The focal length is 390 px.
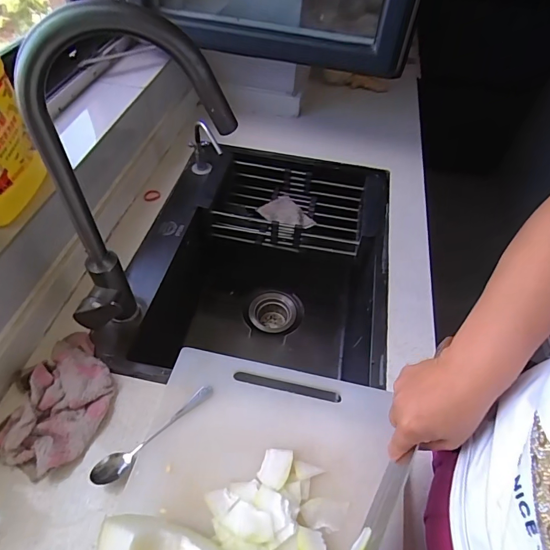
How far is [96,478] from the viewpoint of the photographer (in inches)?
17.23

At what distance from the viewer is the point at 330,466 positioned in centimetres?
47.3

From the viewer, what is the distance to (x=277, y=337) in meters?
0.847

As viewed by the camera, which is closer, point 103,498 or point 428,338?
point 103,498

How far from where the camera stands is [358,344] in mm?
705

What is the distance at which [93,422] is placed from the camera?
0.489 meters

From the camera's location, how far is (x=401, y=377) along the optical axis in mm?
403

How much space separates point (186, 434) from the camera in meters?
0.487

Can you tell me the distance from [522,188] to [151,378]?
1827mm

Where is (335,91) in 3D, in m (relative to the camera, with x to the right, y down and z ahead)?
(0.176, -0.531, 1.146)

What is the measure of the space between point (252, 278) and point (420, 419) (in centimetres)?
68.8

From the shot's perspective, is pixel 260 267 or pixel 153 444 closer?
pixel 153 444

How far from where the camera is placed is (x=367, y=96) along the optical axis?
114.8cm

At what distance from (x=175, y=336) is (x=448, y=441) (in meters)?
0.736

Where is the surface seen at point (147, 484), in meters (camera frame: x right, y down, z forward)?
(-0.150, 0.247, 0.454)

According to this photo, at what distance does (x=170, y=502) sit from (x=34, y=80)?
447 millimetres

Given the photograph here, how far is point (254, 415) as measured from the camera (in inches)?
20.17

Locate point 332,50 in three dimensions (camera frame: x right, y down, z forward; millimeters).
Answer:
(117, -450, 795)

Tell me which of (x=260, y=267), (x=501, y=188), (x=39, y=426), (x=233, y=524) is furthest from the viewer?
(x=501, y=188)

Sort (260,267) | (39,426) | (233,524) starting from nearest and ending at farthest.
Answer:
(233,524), (39,426), (260,267)

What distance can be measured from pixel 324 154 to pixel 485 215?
1.010m

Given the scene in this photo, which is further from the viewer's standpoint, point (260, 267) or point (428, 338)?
point (260, 267)

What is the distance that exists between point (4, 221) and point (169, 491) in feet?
1.352
